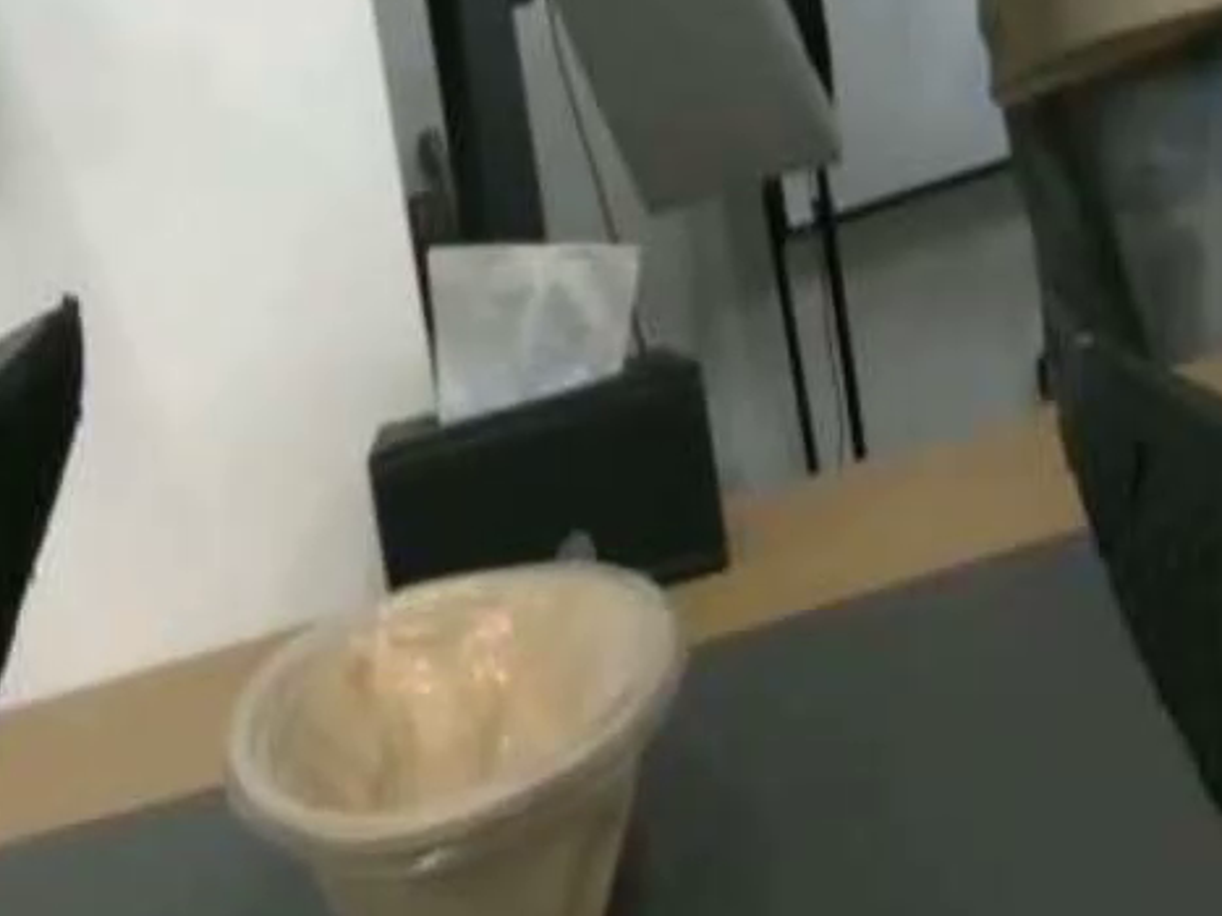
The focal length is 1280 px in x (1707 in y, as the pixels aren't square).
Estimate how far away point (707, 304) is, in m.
3.18
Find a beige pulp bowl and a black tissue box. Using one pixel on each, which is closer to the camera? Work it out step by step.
Beige pulp bowl: at (440, 741), depth ≈ 48.5 cm
Black tissue box: at (605, 461), depth ≈ 72.8 cm
Compare the depths: 48.5 < 72.8
Answer: beige pulp bowl
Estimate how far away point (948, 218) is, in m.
3.02
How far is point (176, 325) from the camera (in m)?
0.96
